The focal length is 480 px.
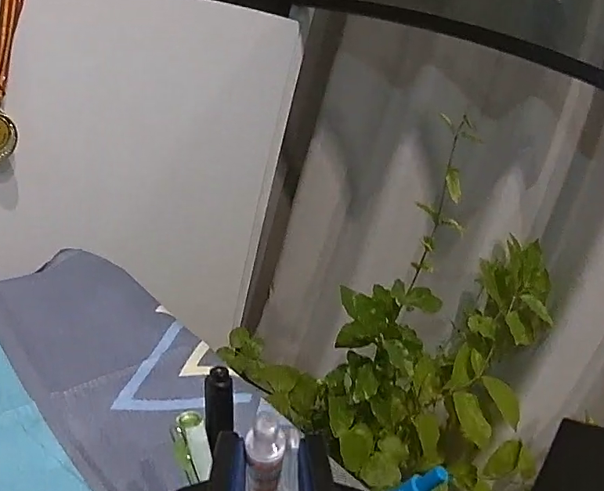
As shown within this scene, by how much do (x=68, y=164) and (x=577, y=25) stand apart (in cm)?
67.0

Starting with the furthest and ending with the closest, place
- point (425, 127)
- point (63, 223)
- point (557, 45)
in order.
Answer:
point (425, 127)
point (63, 223)
point (557, 45)

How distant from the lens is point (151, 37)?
57.9 cm

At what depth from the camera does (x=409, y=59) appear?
73.4 centimetres

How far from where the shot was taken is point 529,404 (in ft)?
2.046

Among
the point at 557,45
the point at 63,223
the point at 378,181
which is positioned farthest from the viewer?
the point at 378,181

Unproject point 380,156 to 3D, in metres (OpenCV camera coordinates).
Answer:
(0.131, -0.152, 0.793)

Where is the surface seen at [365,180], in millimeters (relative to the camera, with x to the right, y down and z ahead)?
(111, -115, 834)

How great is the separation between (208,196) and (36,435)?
547mm

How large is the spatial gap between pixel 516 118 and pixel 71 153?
60.1cm

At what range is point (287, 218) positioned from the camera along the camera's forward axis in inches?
37.34

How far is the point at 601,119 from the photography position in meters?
0.583

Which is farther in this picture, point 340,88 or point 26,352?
point 340,88

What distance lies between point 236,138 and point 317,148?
7.16 inches

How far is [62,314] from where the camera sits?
38.4 cm

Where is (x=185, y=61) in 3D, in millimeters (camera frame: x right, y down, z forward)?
(-158, -264, 630)

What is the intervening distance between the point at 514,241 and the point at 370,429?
1.078 feet

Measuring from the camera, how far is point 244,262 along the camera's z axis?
0.891 metres

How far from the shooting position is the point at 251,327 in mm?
1036

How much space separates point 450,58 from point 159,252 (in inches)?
21.45

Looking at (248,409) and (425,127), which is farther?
(425,127)

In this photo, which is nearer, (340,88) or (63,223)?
(63,223)

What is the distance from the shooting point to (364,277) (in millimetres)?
803
